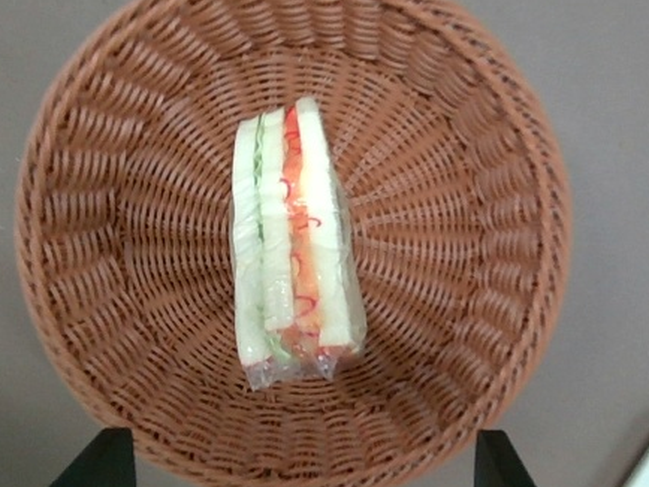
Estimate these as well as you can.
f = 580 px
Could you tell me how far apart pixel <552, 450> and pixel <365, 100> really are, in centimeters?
25.3
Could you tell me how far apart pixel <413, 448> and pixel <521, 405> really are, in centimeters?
9.2
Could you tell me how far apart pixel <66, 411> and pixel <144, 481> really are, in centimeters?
6.8
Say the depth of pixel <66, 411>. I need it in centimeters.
38.2
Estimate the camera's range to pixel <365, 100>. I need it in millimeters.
332
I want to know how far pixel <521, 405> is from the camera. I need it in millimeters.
366
